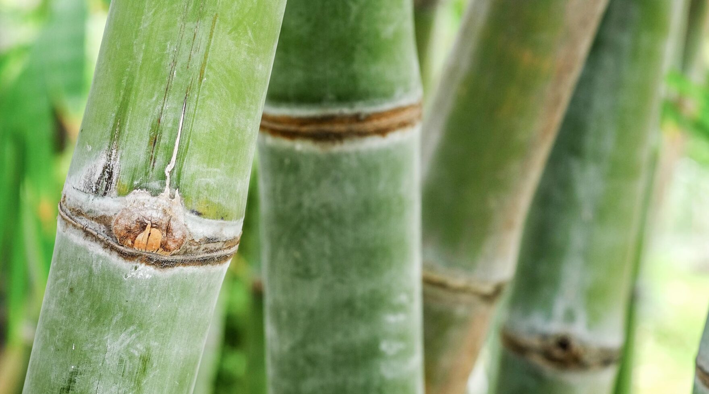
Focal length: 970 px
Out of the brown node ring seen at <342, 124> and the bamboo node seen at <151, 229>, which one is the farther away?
The brown node ring

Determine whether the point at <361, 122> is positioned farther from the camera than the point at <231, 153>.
Yes

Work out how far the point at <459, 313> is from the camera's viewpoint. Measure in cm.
74.0 centimeters

